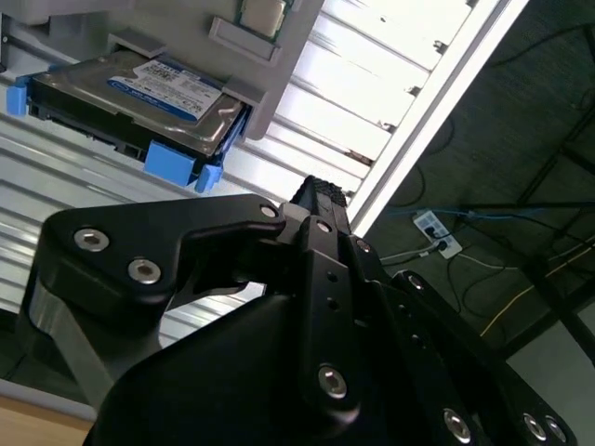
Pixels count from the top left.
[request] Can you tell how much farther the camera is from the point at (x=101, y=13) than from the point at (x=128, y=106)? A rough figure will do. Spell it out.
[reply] nine centimetres
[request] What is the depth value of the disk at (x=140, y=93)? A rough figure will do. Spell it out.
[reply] twenty-three centimetres
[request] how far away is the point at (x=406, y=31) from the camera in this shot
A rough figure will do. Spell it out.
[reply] thirty-one centimetres
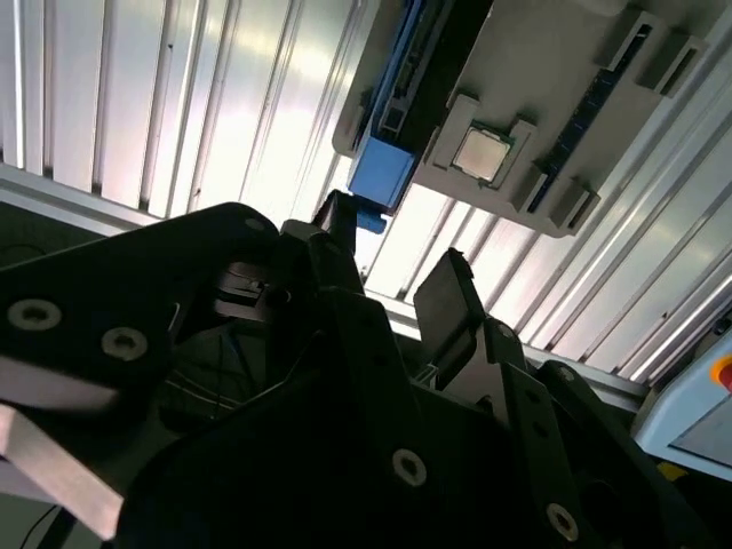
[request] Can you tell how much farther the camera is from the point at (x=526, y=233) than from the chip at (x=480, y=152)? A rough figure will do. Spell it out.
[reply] five centimetres
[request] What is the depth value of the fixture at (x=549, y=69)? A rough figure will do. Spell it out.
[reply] thirty-one centimetres
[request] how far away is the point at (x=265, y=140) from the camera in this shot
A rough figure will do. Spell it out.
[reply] thirty-five centimetres
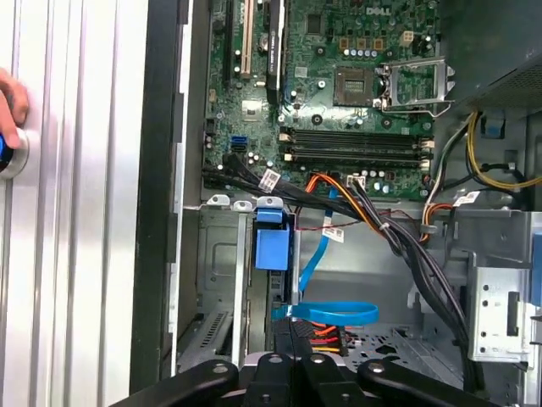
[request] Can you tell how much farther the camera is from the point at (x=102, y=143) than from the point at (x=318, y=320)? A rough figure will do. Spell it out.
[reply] seventeen centimetres
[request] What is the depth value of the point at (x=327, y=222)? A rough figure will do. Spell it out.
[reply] thirty-two centimetres
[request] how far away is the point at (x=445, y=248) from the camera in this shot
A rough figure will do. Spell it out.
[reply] twenty-nine centimetres
